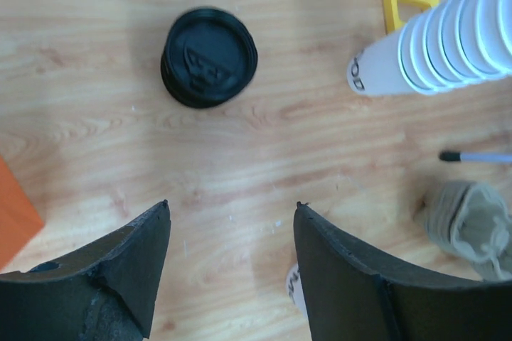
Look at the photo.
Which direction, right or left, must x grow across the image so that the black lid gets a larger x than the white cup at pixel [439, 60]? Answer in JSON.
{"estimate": "left"}
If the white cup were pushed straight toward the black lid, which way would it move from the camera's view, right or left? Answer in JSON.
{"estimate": "left"}
